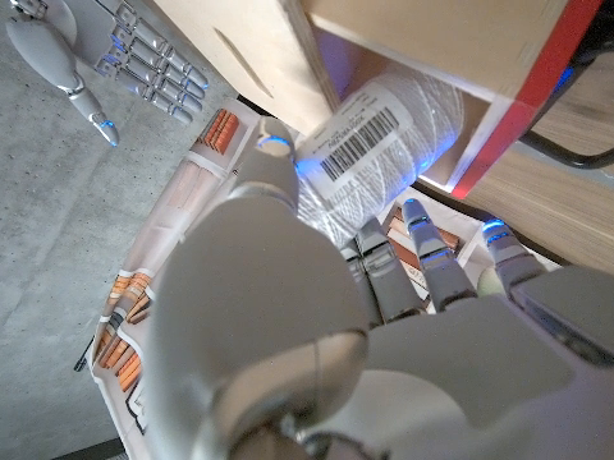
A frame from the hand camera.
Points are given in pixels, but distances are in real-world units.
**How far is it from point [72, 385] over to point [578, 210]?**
61.2 inches.

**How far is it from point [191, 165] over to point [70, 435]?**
47.5 inches.

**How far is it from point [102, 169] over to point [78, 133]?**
3.9 inches.

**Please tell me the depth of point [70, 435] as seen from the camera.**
49.0 inches.

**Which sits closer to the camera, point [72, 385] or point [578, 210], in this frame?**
Point [578, 210].

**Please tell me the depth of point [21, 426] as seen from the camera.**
42.6 inches.

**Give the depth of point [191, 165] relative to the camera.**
33.7 inches.

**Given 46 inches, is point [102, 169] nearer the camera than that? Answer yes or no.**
Yes.

